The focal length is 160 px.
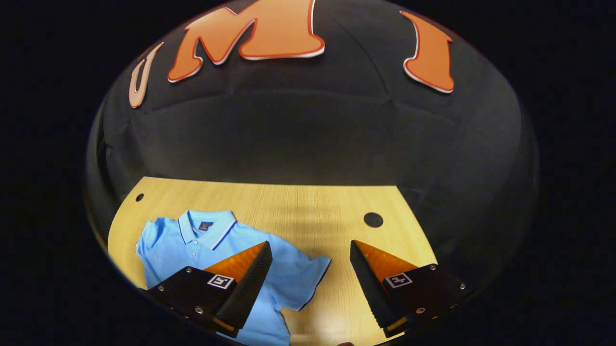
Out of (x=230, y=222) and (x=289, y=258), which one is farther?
(x=230, y=222)

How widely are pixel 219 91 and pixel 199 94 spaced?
5.4 cm

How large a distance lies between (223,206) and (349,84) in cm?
43.2

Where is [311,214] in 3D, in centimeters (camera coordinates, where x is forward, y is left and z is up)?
(36.1, -0.7, -10.2)

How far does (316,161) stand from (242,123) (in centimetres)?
20.0

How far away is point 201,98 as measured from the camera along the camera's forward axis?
220 mm

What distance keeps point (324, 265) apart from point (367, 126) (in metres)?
0.326

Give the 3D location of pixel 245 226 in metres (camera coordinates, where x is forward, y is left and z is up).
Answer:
(0.312, 0.143, -0.127)

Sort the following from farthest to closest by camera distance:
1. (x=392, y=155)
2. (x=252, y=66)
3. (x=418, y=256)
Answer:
(x=392, y=155) → (x=418, y=256) → (x=252, y=66)

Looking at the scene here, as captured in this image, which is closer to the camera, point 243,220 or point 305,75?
point 305,75

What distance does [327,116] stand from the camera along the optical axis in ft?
0.898

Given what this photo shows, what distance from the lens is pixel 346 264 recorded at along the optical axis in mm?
249

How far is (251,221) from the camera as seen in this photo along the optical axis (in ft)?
1.080

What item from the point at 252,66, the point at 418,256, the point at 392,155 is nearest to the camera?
the point at 252,66

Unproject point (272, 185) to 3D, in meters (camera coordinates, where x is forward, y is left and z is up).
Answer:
(0.445, 0.107, -0.030)

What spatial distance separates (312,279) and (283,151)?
312mm

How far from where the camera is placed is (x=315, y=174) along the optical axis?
414 millimetres

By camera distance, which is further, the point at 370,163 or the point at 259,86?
the point at 370,163

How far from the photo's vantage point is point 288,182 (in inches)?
17.30

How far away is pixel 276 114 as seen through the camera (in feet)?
0.884

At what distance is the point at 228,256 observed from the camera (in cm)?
23.9

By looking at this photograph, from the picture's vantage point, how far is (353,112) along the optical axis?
266 mm

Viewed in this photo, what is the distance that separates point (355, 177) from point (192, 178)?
0.537 m
